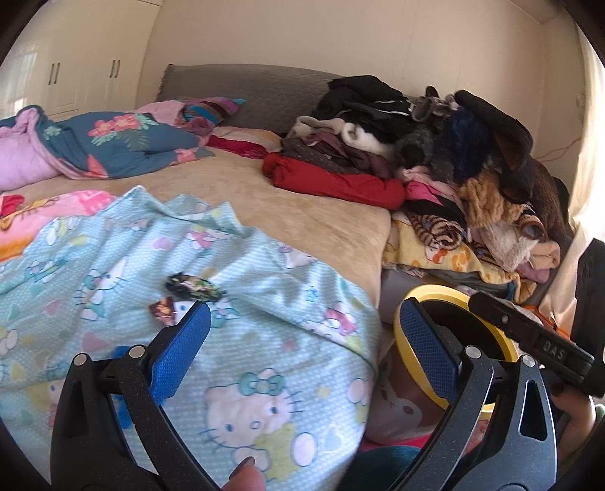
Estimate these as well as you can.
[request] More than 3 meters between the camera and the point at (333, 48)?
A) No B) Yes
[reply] A
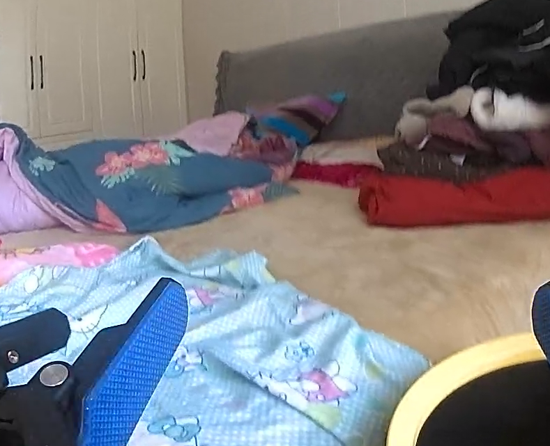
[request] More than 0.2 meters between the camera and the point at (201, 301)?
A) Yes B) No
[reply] A
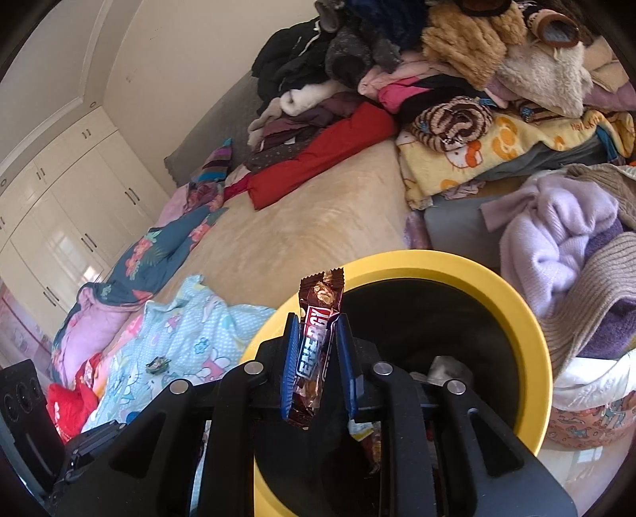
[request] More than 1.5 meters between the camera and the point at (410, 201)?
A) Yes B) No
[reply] B
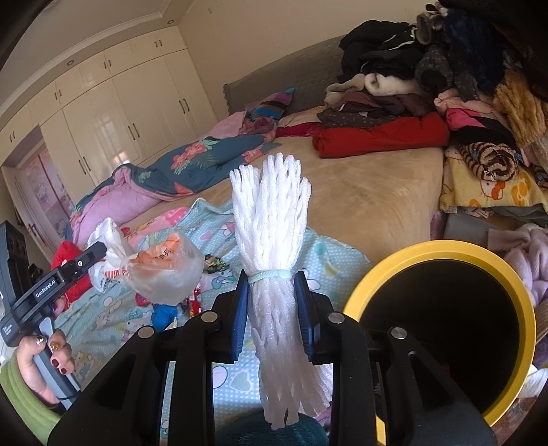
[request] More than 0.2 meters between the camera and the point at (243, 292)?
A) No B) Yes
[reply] A
